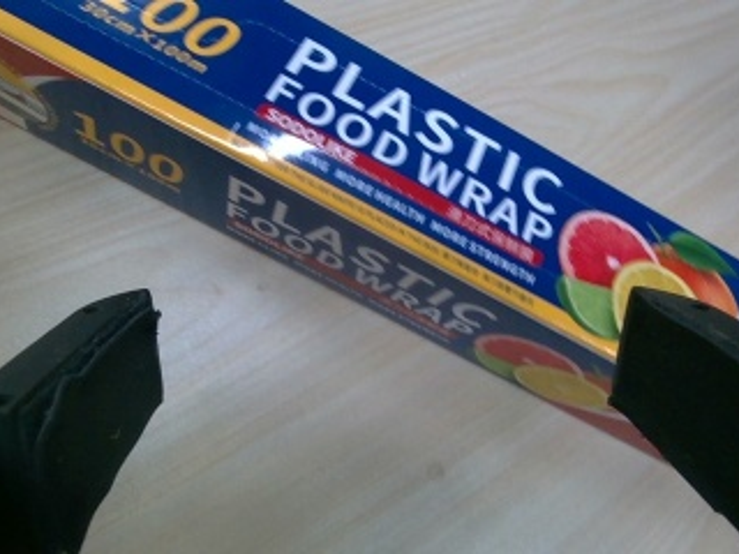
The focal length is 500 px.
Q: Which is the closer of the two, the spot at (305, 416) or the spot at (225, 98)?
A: The spot at (225, 98) is closest.
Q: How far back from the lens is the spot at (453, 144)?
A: 5.6 inches or so.
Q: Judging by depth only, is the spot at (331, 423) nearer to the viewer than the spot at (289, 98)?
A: No.
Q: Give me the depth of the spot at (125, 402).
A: I'd estimate 3.0 inches.
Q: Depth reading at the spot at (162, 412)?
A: Depth: 5.9 inches.
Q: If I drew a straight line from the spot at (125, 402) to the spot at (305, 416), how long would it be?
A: Estimated: 3.6 inches.
